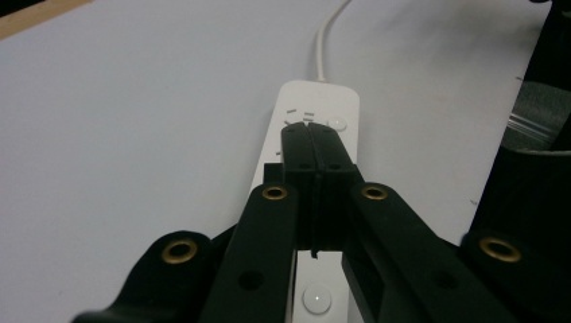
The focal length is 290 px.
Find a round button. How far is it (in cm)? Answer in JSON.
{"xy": [315, 294], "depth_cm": 15.7}
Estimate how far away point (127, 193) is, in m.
0.226
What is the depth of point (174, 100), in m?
0.289
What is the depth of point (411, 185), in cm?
23.2
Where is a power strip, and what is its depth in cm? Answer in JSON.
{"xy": [315, 102], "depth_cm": 24.2}
